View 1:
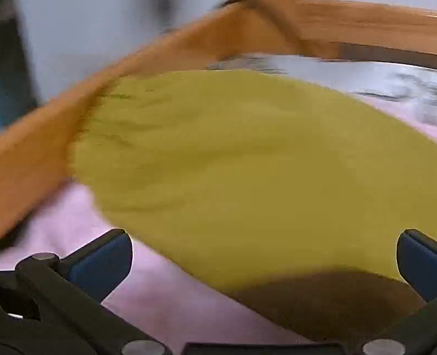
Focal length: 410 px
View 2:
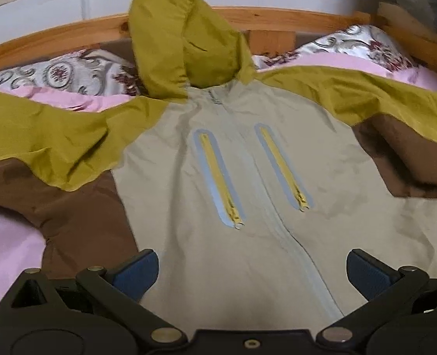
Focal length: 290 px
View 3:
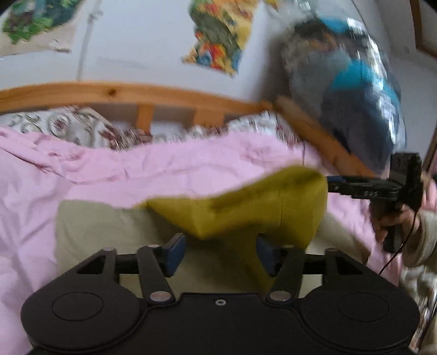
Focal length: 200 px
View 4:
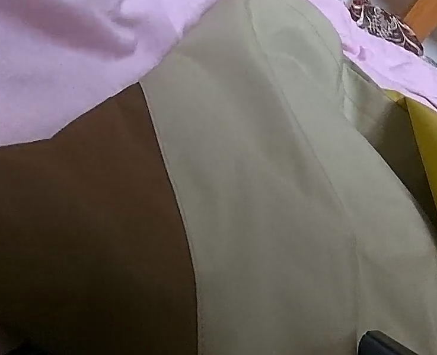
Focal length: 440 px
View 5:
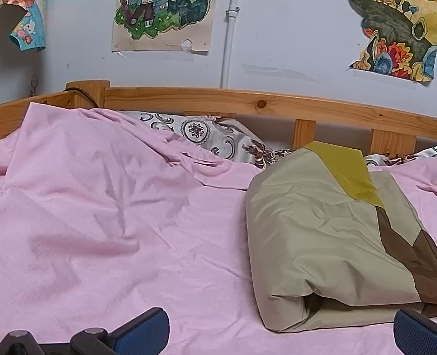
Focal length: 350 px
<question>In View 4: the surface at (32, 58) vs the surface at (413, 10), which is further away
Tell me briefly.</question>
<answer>Farther: the surface at (413, 10)</answer>
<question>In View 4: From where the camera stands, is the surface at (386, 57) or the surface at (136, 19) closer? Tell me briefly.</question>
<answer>The surface at (136, 19), by the look of it.</answer>
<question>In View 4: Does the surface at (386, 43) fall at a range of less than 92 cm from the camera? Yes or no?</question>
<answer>yes</answer>
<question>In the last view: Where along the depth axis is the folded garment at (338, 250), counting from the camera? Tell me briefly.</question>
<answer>Looks like 32.8 cm.</answer>
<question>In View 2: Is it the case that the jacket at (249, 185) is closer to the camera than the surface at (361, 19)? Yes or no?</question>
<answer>yes</answer>
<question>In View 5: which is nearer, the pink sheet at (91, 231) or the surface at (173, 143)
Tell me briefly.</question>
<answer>The pink sheet at (91, 231), by the look of it.</answer>
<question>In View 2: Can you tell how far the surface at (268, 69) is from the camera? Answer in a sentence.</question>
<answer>The surface at (268, 69) sits about 58.7 cm away.</answer>
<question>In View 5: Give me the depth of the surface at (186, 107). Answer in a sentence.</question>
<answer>That's 79.1 cm.</answer>
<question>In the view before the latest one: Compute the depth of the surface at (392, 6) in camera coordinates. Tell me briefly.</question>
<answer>Approximately 55.0 cm.</answer>
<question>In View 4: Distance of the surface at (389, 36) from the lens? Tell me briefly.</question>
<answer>Roughly 50.8 cm from the viewpoint.</answer>
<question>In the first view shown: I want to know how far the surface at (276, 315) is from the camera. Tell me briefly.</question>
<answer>Roughly 20.0 cm.</answer>
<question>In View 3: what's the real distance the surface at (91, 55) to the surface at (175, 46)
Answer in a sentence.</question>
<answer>That's roughly 24.2 cm.</answer>
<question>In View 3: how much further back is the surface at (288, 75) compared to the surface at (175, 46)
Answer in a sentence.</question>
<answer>I'd say 18.4 cm.</answer>
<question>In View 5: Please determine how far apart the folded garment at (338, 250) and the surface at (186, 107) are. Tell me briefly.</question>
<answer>Around 55.4 cm, point to point.</answer>
